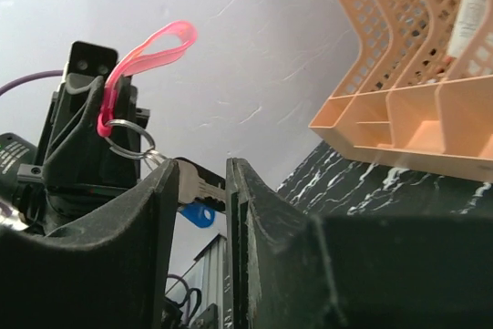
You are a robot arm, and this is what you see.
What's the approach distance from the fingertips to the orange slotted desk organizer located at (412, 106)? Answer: 217mm
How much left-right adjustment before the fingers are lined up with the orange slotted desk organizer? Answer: right: 254mm
